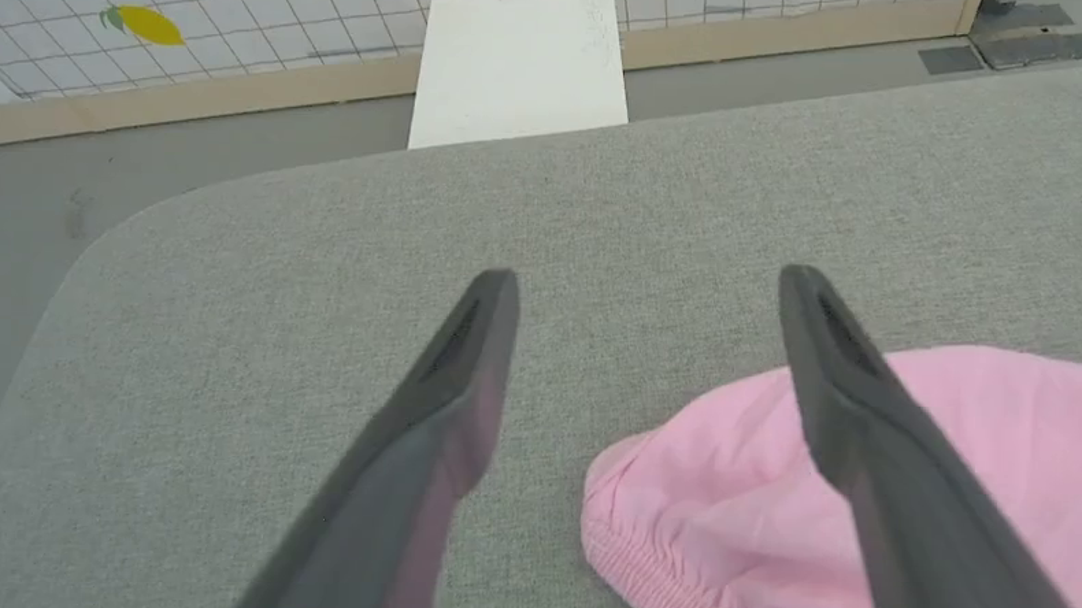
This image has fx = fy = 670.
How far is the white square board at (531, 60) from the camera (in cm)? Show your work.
Real size ≈ 21.9 cm
Edge pixels: (420, 73), (621, 51)
Size in pixels = √((621 - 420)² + (73 - 51)²) = 202 px
Distance from the camera = focal length · real size / size in pixels = 670 · 21.9 / 202 = 72.6 cm
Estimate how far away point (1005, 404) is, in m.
0.201
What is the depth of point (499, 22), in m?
0.765
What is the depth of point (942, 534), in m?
0.063
